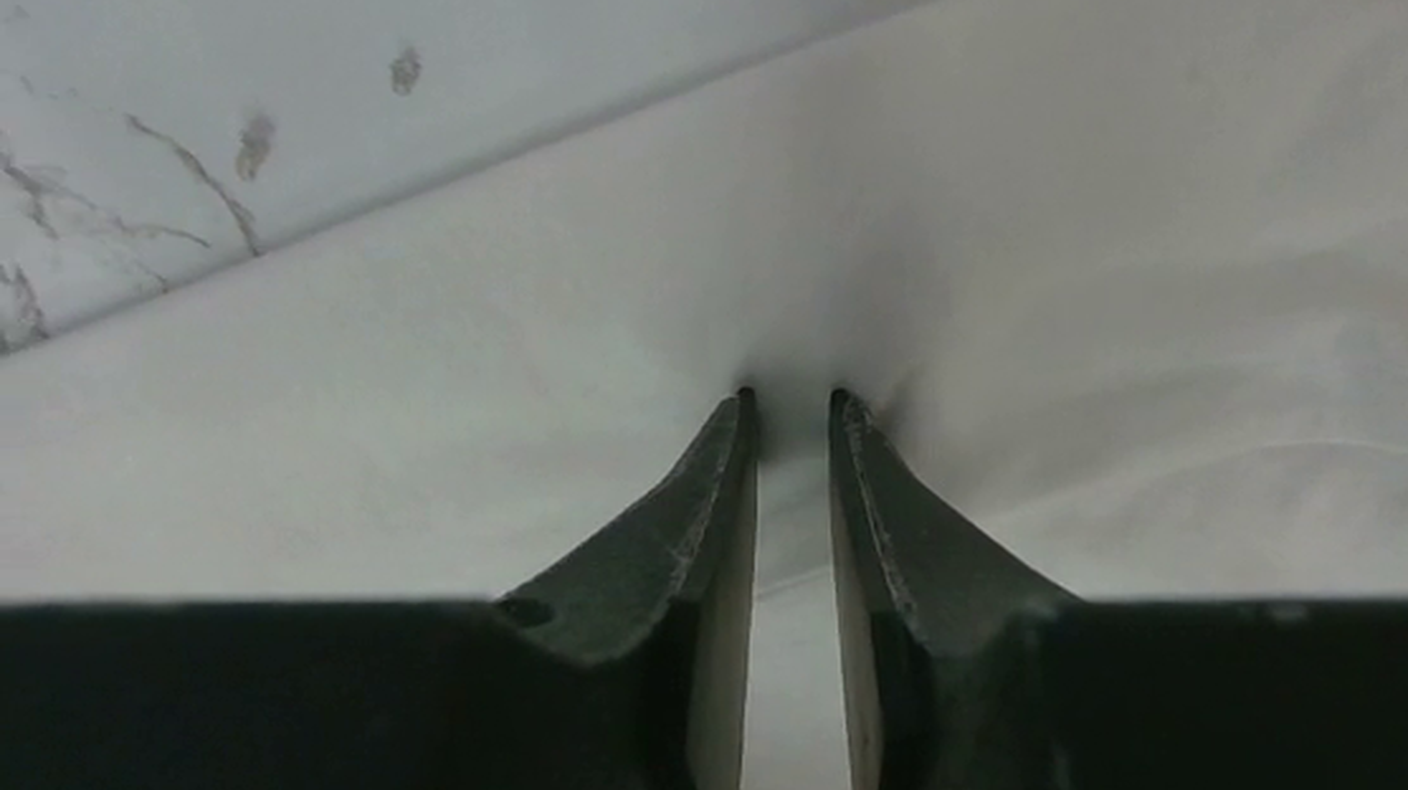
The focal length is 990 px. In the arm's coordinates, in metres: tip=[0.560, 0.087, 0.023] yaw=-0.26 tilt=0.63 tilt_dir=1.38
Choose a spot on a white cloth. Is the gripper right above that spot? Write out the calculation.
White cloth: at (1064, 254)
Going straight down, the gripper lands at: (794, 408)
Error right in the picture ≈ 0.039 m
Error up in the picture ≈ 0.025 m
Picture right, in the arm's axes = (cos(yaw), sin(yaw)) = (cos(-0.26), sin(-0.26)) = (0.966, -0.257)
Picture up, in the arm's axes = (-sin(yaw), cos(yaw)) = (0.257, 0.966)
Move = error right · picture right + error up · picture up = 0.039 · (0.966, -0.257) + 0.025 · (0.257, 0.966) = (0.044, 0.014) m
New position = tip + move = (0.560, 0.087) + (0.044, 0.014) = (0.604, 0.101) m
Distance to move = √(0.044² + 0.014²) = 0.046 m
Lined up (within 0.02 m)? 0.046 ≥ 0.02, so no
